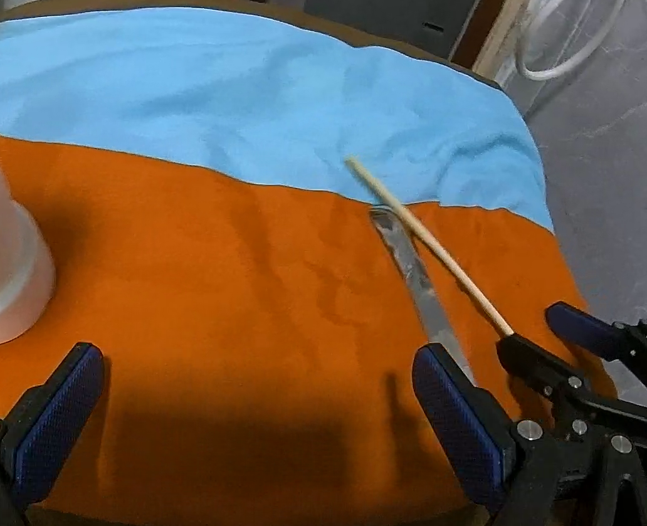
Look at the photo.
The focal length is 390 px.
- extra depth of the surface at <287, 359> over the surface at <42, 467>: 79 millimetres.
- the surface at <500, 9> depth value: 602 millimetres.
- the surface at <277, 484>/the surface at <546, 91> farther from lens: The surface at <546, 91>.
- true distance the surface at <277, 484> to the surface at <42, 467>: 74 millimetres.
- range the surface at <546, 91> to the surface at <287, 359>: 839 millimetres.
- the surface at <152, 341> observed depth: 123 millimetres.
